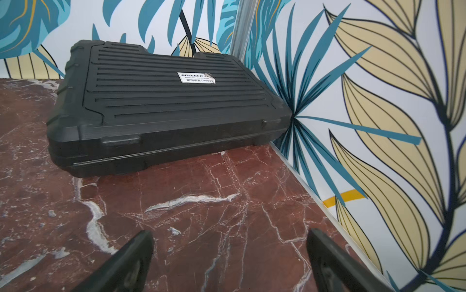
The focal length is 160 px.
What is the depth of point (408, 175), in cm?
22.0
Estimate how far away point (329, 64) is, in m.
0.29
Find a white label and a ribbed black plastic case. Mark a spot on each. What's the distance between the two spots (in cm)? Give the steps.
White label: pixel (196, 77), depth ≈ 31.8 cm
Ribbed black plastic case: pixel (161, 108), depth ≈ 22.9 cm
Offset in the image plane ≈ 8.0 cm
Depth offset = 31.8 - 22.9 = 8.9 cm
Distance = √(offset in the image plane² + depth offset²) = √(8.0² + 8.9²) = 12.0 cm
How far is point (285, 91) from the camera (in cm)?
38.3
